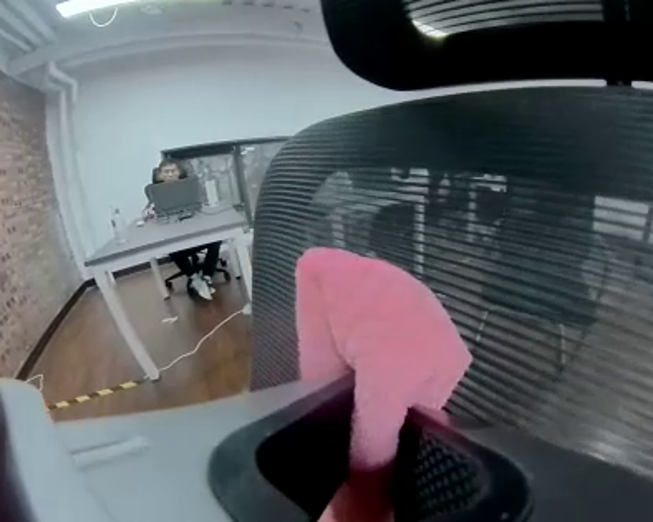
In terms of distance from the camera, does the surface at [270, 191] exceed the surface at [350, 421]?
Yes
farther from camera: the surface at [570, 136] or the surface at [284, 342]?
The surface at [284, 342]
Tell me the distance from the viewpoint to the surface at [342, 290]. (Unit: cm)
Approx. 10.9 cm
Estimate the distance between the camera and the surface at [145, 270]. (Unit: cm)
Approx. 289.7 cm
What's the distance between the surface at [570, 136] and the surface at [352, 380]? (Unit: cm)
Approx. 13.0 cm
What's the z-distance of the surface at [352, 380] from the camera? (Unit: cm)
Approx. 9.3 cm
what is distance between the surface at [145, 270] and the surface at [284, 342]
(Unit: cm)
Approx. 351.8 cm
